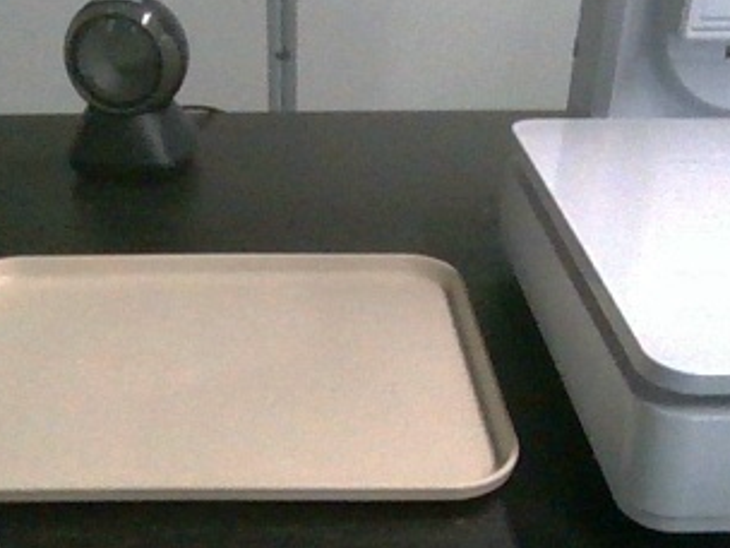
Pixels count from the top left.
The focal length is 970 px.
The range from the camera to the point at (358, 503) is 42 cm.
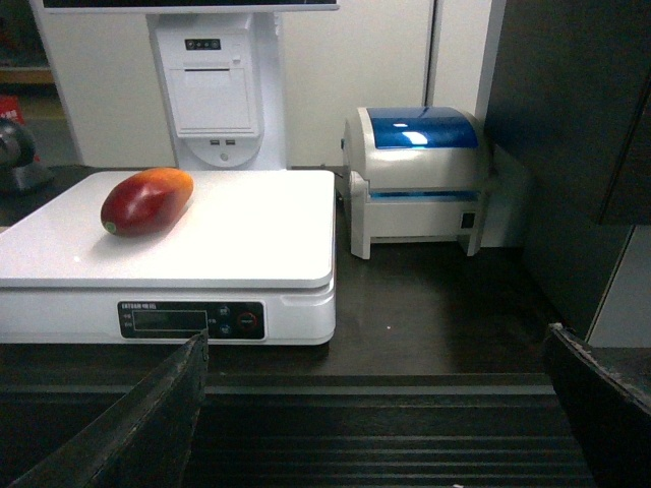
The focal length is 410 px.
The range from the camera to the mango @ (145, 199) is 39 cm.
